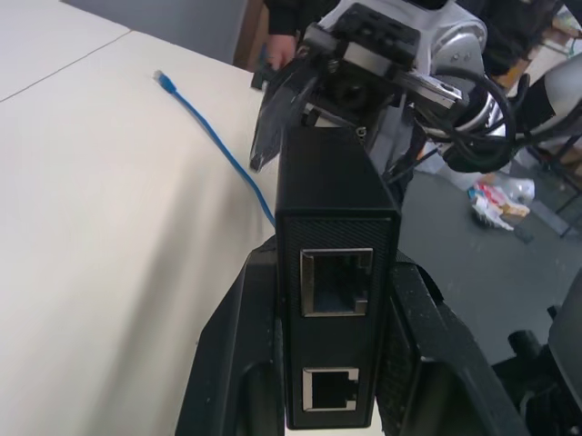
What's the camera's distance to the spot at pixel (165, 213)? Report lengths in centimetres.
The z-distance from the camera to the spot at pixel (165, 213) is 29.3cm.
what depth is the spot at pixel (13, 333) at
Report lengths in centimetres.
The depth of the spot at pixel (13, 333) is 18.5cm.
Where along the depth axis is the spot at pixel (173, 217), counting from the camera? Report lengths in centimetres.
Relative to the camera, the spot at pixel (173, 217) sits at a depth of 29.2cm.
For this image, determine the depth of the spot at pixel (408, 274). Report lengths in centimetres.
Measured from the camera, the spot at pixel (408, 274) is 7.4cm away.
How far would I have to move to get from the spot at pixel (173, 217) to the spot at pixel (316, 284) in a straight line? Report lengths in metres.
distance from the spot at pixel (173, 217) to the spot at pixel (316, 284) is roughly 0.248m
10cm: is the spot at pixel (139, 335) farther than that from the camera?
Yes.
